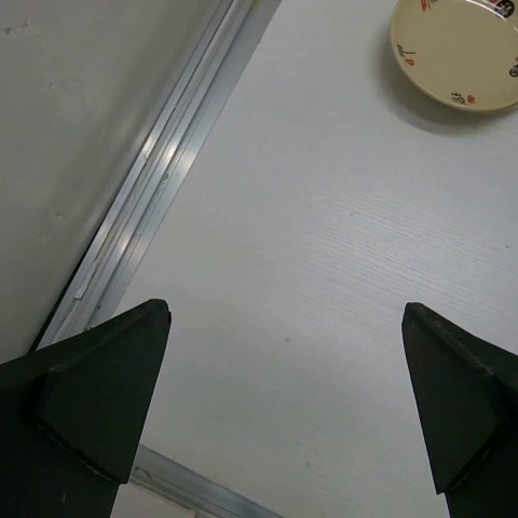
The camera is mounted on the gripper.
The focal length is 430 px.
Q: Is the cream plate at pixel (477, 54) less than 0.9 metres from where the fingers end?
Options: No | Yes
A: Yes
